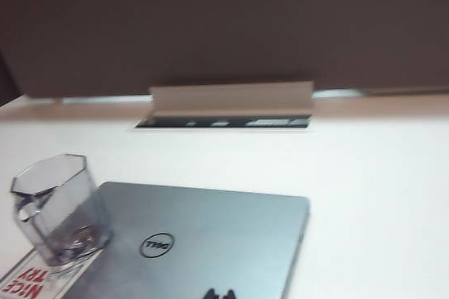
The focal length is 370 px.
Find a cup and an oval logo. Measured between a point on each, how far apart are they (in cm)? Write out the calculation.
Cup: pixel (60, 209), depth ≈ 39.0 cm
Oval logo: pixel (155, 246), depth ≈ 43.9 cm
Gap in the image plane ≈ 10.0 cm
Depth gap = 43.9 - 39.0 = 4.9 cm
Distance = √(gap in the image plane² + depth gap²) = √(10.0² + 4.9²) = 11.1 cm
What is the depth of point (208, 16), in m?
0.741
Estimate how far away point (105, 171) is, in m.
0.655
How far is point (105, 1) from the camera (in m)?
0.782
